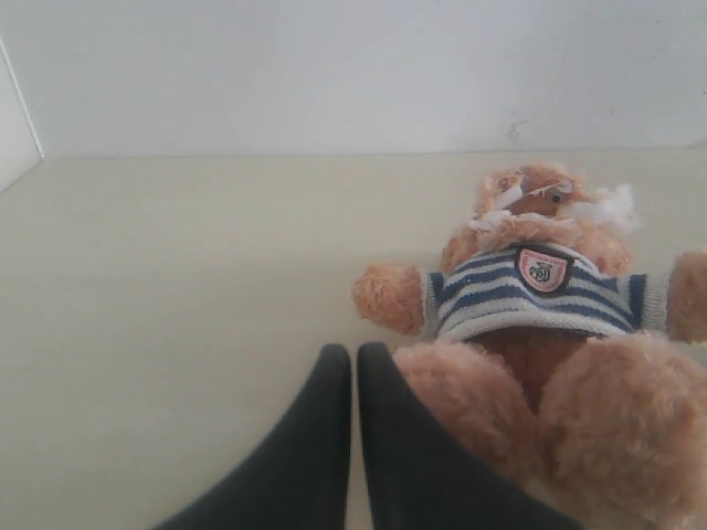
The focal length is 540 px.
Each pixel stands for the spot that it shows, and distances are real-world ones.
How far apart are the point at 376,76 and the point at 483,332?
40.7 centimetres

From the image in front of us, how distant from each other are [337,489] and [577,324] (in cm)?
24.4

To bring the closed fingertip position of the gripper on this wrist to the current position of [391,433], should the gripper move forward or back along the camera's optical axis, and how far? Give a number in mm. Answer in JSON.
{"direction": "back", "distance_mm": 40}

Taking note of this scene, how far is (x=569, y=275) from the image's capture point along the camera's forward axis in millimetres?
316

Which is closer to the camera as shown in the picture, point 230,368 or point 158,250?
point 230,368

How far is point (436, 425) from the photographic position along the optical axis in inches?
3.25

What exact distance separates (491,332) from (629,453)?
0.112 metres

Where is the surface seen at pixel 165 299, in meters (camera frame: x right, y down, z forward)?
(-0.153, 0.049, 0.447)

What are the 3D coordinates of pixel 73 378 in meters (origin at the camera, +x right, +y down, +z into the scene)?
(-0.191, 0.095, 0.378)

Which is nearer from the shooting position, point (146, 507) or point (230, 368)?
point (146, 507)

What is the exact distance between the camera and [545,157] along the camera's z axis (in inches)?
25.60

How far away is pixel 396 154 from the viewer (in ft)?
2.209

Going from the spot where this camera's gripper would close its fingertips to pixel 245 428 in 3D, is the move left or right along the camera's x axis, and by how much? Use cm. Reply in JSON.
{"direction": "left", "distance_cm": 6.6}

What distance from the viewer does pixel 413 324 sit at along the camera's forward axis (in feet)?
1.131

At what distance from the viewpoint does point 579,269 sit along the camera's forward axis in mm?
320

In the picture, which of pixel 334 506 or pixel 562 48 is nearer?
pixel 334 506

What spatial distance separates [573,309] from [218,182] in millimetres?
449

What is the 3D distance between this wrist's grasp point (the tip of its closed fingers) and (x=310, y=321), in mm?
300

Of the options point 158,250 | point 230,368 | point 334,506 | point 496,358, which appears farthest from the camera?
point 158,250

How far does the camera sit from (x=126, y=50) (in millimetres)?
618

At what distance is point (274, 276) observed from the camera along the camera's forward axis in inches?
18.50

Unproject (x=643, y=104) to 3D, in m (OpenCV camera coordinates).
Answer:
(0.332, -0.155, 0.624)

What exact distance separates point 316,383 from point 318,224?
0.448 metres

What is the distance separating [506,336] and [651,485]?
0.381 feet

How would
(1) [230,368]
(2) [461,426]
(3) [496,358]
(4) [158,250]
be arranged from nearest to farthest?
(2) [461,426], (3) [496,358], (1) [230,368], (4) [158,250]

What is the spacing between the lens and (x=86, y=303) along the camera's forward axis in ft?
1.471

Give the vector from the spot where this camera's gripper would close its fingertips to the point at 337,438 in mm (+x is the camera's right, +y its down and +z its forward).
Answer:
(-4, -3, -40)
